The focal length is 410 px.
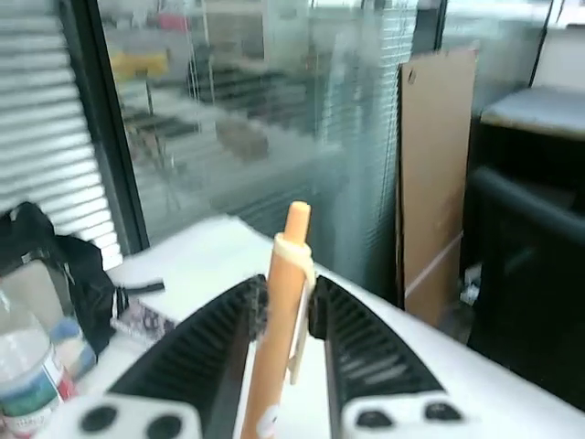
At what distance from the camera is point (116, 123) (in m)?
0.660

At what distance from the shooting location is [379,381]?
88mm

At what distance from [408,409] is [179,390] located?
45 mm

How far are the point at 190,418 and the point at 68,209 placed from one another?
0.664m

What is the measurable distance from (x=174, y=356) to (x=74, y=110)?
62.8 cm

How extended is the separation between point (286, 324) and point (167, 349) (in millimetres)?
46

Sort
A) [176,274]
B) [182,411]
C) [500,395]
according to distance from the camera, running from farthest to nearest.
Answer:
[176,274] → [500,395] → [182,411]

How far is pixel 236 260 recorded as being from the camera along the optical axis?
71.1 cm

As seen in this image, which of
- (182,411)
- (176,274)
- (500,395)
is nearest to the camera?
(182,411)

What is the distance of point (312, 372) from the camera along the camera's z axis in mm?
514

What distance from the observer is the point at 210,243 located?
758mm

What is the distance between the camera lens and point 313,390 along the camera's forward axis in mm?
492

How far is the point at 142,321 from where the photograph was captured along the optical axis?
551mm

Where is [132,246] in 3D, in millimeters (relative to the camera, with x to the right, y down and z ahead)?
(-275, 60, 743)

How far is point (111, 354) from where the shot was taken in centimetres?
53.3

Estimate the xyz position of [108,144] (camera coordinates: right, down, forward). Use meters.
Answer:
(-0.284, -0.109, 0.661)

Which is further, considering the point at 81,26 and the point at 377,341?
the point at 81,26

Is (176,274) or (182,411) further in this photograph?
(176,274)

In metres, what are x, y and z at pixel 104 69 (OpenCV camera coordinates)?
(-0.273, -0.214, 0.623)

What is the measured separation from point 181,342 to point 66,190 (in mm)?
630

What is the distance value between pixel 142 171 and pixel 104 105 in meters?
0.139

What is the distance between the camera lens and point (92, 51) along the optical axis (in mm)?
606

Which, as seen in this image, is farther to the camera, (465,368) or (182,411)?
(465,368)
